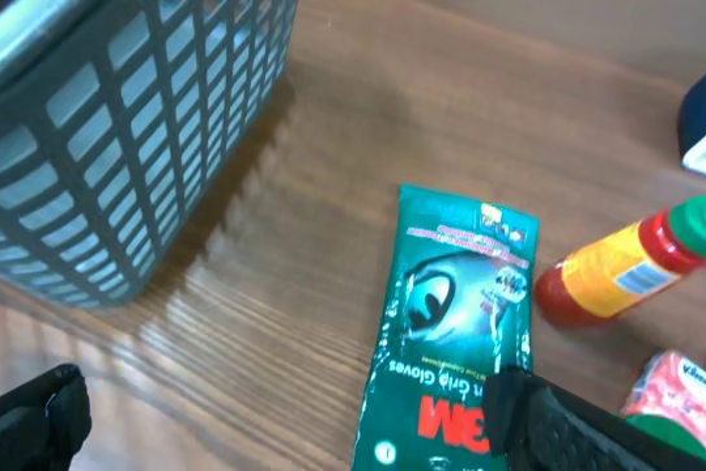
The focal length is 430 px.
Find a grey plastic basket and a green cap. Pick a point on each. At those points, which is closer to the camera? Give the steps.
Grey plastic basket: pixel (60, 128), depth ≈ 16.4 cm
Green cap: pixel (690, 213), depth ≈ 26.6 cm
Comparison: 16.4 < 26.6
Answer: grey plastic basket
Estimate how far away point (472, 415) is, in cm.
32.7
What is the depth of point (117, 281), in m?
0.298
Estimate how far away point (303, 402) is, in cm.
34.1
